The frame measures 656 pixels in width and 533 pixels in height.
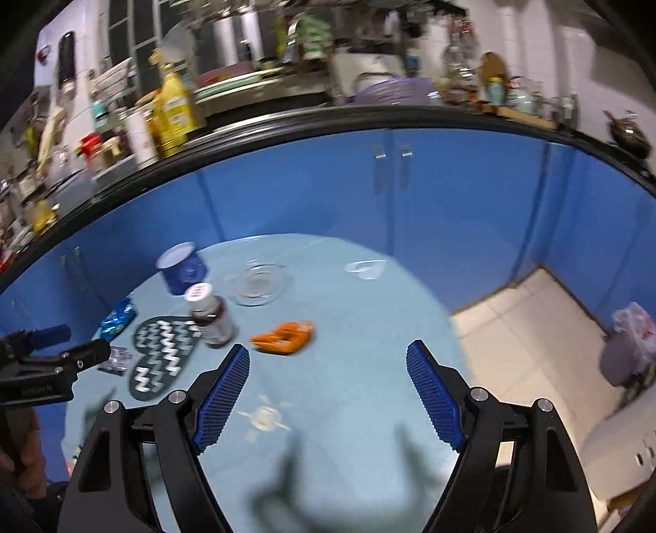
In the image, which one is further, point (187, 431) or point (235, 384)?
point (235, 384)

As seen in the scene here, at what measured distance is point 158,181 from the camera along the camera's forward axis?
35.4cm

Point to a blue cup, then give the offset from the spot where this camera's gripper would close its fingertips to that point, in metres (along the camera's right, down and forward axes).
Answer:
(183, 269), offset (-0.216, -0.050, 0.201)

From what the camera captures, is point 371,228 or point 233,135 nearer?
point 233,135

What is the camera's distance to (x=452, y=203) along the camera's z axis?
0.596 meters

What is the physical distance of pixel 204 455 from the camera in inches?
6.48

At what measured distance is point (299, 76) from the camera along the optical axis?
705 mm

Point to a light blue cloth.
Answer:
[349, 312]

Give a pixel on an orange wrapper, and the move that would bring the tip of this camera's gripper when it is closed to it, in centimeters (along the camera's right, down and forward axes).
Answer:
[285,332], offset (-4.5, 2.0, 12.8)

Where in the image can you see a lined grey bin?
[627, 345]

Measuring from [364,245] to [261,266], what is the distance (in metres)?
0.293

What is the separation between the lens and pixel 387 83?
50.2 centimetres

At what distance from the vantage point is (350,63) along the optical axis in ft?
2.165

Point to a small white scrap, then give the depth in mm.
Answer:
(265, 416), 197 mm

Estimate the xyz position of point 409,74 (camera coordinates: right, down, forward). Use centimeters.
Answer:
(33.5, -83.5, 73.8)

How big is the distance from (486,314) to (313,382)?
1.011 metres

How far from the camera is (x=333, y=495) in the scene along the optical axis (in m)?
0.138

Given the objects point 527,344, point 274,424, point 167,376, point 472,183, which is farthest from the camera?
point 527,344

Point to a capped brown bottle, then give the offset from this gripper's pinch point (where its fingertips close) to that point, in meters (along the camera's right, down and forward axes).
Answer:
(213, 316), offset (-0.120, 0.003, 0.112)

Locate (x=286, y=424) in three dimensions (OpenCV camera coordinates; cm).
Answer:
(-3.6, 12.6, 19.0)

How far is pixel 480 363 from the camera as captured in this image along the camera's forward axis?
0.779 meters

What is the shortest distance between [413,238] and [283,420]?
1.822ft

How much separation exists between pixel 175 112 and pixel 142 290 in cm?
53.8
